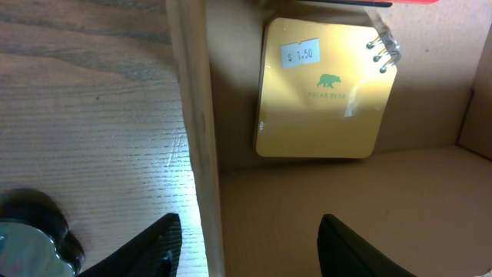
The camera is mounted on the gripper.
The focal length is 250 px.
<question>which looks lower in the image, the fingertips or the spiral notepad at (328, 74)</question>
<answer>The fingertips.</answer>
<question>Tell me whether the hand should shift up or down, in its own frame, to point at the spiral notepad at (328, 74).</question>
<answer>Up.</answer>
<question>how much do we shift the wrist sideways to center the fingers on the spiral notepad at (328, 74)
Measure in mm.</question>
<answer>48mm right.</answer>
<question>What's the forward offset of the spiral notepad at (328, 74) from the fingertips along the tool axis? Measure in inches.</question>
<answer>3.0in.</answer>
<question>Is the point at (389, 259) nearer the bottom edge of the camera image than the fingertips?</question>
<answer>Yes.</answer>
